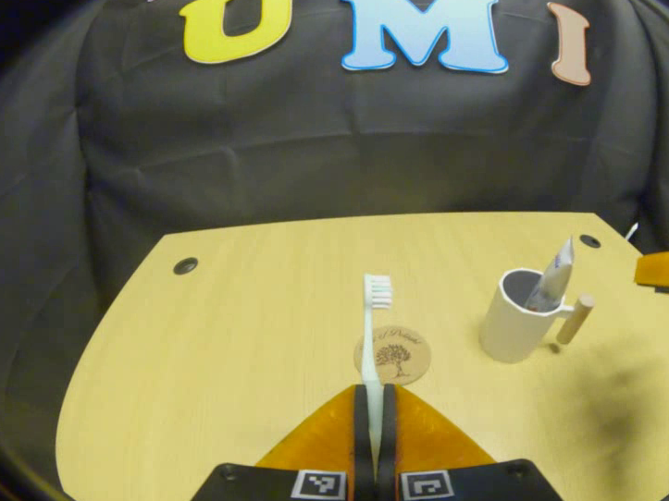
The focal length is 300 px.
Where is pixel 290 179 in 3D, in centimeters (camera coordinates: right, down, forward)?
(-11.3, -20.0, 71.5)

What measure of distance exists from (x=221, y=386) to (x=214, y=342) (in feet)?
0.27

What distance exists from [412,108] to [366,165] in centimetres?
19.4

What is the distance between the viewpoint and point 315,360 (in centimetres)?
35.0

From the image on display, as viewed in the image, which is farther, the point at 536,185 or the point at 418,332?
the point at 536,185

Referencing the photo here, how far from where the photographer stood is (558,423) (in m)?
0.21

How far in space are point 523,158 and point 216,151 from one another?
773 millimetres

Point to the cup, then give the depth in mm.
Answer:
(513, 329), 270 mm

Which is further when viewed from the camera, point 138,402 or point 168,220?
point 168,220

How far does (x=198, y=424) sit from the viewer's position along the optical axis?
0.27m

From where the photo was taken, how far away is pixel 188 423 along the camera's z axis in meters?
0.27

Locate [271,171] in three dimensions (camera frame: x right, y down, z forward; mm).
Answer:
(-159, -223, 703)

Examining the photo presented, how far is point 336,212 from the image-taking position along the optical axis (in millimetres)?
761

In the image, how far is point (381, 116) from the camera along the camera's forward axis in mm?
616

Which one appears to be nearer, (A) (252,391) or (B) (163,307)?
(A) (252,391)

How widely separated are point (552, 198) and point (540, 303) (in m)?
0.59

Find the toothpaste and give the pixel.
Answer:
(552,279)

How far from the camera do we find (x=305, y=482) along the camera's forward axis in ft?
0.18

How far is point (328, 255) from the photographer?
1.769 feet
